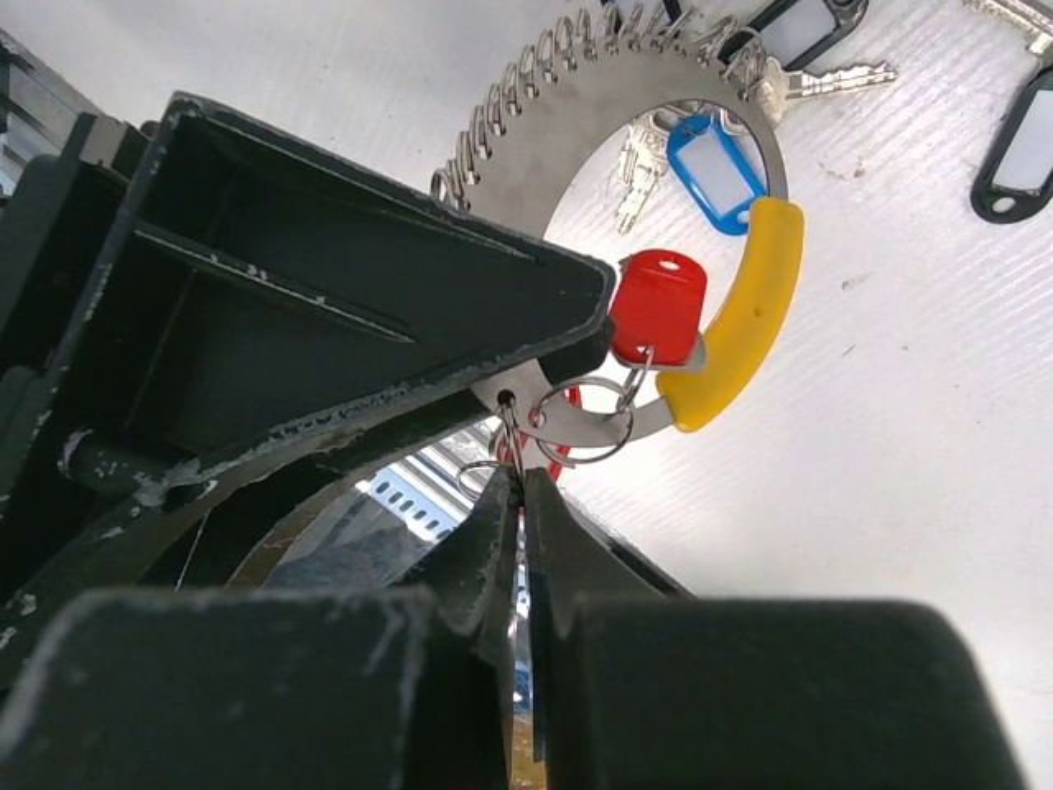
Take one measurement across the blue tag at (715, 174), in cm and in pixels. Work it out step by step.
Physical span ≈ 2.3 cm
Edges: (689, 193), (744, 155)
Span in pixels = √((744 - 689)² + (193 - 155)²) = 67 px
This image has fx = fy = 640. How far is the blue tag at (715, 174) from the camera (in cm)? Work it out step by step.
Distance from the camera = focal length · physical span / span in pixels = 640 · 2.3 / 67 = 22.0 cm
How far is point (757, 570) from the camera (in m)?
0.356
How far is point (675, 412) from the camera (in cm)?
16.9
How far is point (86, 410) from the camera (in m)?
0.106
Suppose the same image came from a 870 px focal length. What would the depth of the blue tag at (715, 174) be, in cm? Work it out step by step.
Distance from the camera = focal length · physical span / span in pixels = 870 · 2.3 / 67 = 29.9 cm
